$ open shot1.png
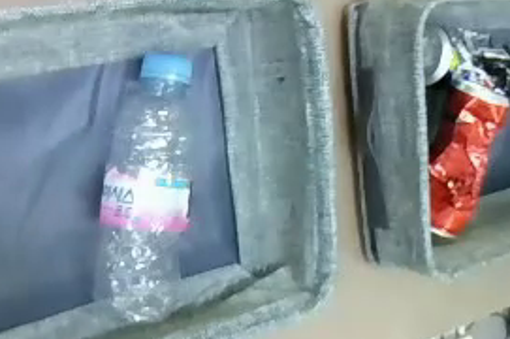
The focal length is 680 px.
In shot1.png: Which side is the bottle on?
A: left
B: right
A
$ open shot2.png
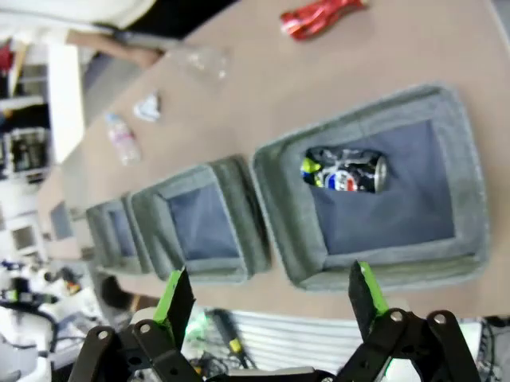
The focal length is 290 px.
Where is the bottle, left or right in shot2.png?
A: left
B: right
A
